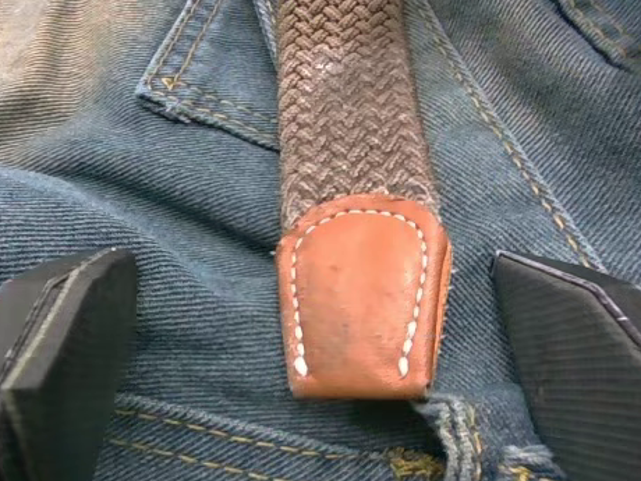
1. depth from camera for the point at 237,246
Approximately 0.116 m.
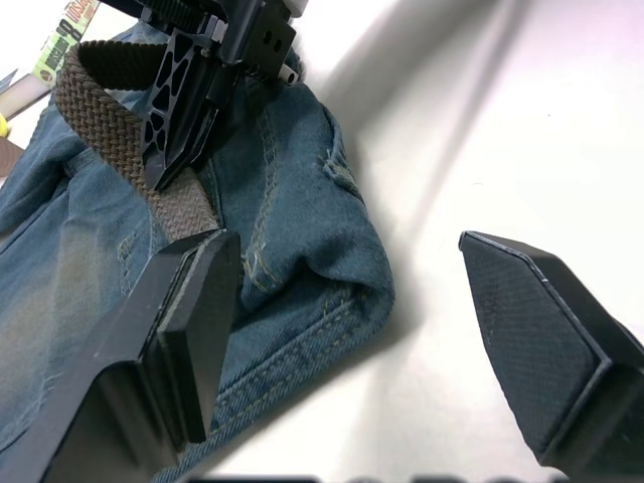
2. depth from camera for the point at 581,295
Approximately 0.067 m.
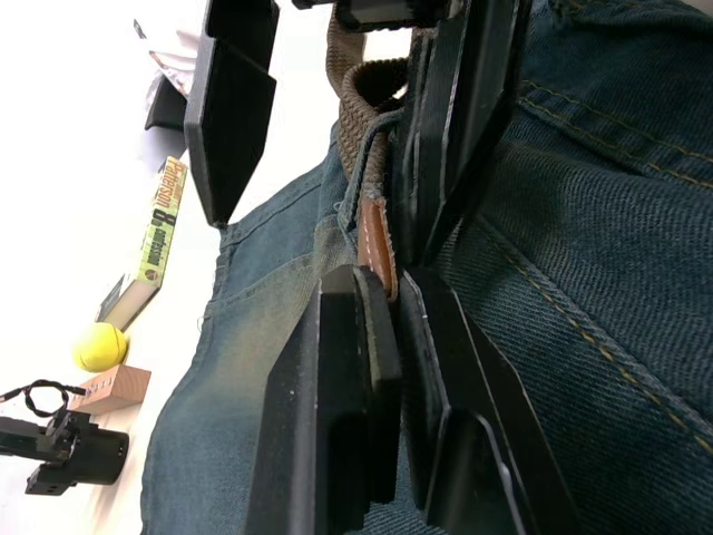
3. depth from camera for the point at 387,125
Approximately 0.139 m.
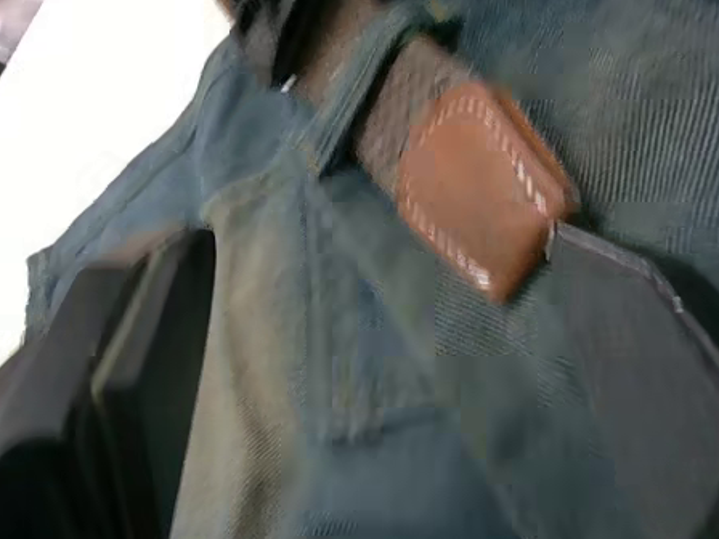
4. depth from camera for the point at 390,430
Approximately 0.133 m.
